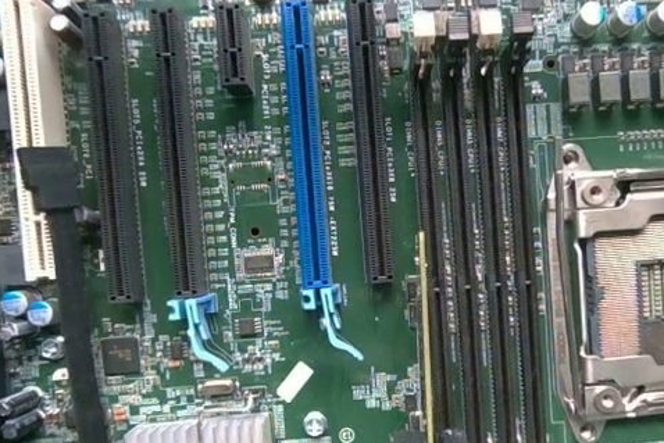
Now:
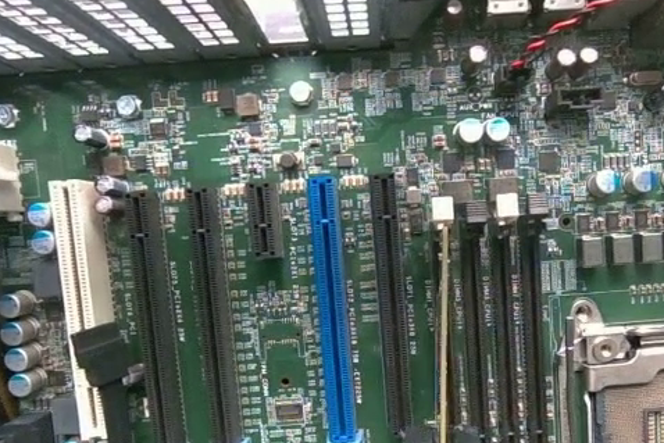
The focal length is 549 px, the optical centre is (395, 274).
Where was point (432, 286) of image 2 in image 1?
[413, 128]
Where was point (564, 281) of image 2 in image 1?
[550, 125]
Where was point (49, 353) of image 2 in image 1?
out of view
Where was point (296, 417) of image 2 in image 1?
[267, 270]
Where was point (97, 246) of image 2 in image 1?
[52, 75]
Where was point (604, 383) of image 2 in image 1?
[595, 229]
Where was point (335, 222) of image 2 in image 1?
[310, 48]
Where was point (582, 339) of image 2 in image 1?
[571, 184]
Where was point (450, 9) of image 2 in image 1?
out of view
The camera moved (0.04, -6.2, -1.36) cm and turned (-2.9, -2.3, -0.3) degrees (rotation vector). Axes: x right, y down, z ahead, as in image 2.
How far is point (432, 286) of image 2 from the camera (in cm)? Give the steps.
Match in image 1: (413, 128)
Lens distortion: small
With the camera's turn undone = (413, 128) rotated by (2.9, 2.3, 0.3) degrees = (436, 98)
Parallax in y = 98 - 286 = -188 px
Pixels from centre = 98 - 274 = -176 px
Depth = (focal length * move down - pixels from centre * move ahead) / parallax = (549 * (-6.2) - (-176) * (-1.36)) / (-188) = (-3403.8 - 239.36) / (-188) = -3643.16 / (-188) = 19.4 cm
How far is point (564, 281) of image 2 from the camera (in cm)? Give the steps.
Match in image 1: (550, 125)
Lens distortion: small
With the camera's turn undone = (550, 125) rotated by (2.9, 2.3, 0.3) degrees = (578, 94)
Parallax in y = 94 - 281 = -187 px
Pixels from centre = 94 - 274 = -180 px
Depth = (focal length * move down - pixels from centre * move ahead) / parallax = (549 * (-6.2) - (-180) * (-1.36)) / (-187) = (-3403.8 - 244.8) / (-187) = -3648.6 / (-187) = 19.5 cm
